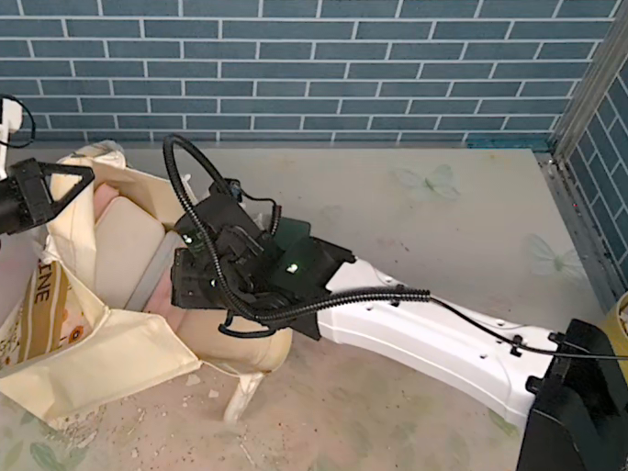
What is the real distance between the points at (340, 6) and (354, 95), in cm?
18.7
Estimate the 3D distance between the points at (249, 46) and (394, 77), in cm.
25.9
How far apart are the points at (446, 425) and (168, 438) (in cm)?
37.3
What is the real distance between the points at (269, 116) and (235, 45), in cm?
17.2
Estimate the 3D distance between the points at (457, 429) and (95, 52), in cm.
78.7
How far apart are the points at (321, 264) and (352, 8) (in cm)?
58.8
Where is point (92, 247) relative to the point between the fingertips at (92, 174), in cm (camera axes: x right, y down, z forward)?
0.0, 8.2, -0.1
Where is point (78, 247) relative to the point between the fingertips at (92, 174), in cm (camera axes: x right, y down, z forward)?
-1.3, 8.1, -1.2
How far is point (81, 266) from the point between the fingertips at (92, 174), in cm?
10.4
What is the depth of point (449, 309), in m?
0.53
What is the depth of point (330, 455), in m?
0.88
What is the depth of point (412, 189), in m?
1.18
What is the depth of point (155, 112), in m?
1.22
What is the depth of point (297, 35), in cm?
108.8
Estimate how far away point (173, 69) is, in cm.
114.3
